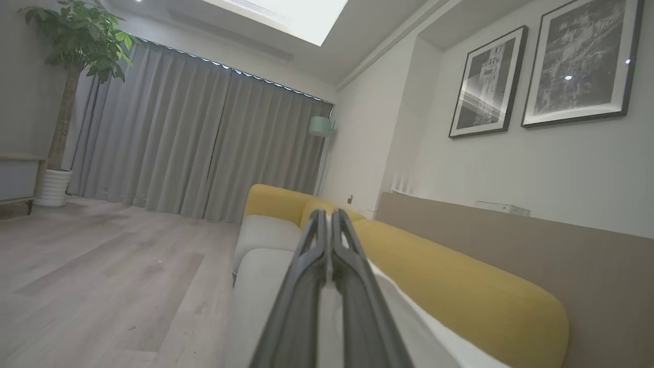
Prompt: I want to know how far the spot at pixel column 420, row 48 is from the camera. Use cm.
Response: 199.0 centimetres

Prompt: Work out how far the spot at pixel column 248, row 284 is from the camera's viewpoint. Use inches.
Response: 43.1 inches

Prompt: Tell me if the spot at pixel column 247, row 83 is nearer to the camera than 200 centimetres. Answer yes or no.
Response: no

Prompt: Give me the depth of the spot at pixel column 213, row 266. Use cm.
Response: 195.5 centimetres

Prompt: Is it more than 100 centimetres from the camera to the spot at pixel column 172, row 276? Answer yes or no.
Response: yes

